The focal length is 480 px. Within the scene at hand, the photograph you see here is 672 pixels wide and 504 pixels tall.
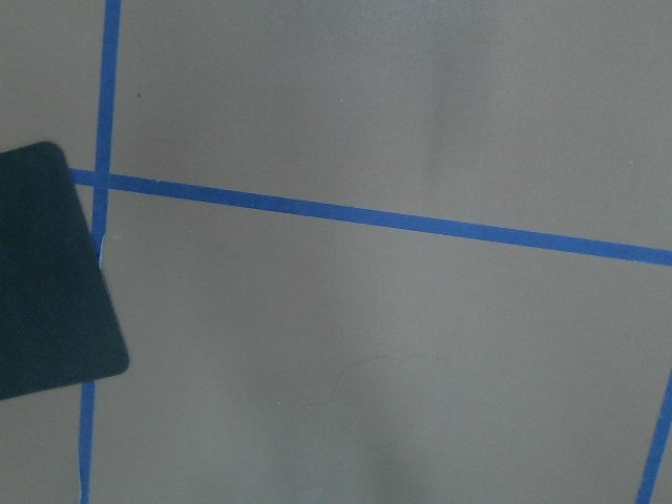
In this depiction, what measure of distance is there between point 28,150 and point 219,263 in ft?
0.470

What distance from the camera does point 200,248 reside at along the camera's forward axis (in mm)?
324

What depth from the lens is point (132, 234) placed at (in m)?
0.324

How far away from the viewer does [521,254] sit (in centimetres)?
31.6

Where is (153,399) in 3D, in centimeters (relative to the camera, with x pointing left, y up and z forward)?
(12.9, -10.6, 34.3)

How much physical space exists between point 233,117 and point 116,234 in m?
0.112

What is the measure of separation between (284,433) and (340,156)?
0.197m

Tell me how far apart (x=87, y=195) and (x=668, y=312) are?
392 mm

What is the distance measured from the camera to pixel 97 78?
30.7 centimetres

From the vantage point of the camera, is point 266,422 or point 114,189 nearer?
point 114,189

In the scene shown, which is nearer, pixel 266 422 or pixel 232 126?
pixel 232 126

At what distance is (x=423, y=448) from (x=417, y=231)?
15.5 centimetres

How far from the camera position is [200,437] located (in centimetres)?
34.7

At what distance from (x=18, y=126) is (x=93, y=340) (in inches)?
5.91

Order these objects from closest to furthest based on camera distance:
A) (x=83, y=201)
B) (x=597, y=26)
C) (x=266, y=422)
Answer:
(x=597, y=26) → (x=83, y=201) → (x=266, y=422)

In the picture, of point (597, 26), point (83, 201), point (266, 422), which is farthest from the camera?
point (266, 422)

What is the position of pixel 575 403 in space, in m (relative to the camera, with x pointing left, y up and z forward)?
(-0.165, -0.105, 0.332)

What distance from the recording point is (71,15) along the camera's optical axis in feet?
0.987

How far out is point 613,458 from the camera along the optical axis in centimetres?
33.8

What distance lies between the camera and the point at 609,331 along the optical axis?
1.059ft

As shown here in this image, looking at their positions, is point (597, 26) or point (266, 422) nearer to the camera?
point (597, 26)

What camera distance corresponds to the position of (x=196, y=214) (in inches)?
12.59

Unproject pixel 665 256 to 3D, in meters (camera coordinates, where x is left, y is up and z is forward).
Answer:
(-0.213, -0.004, 0.313)
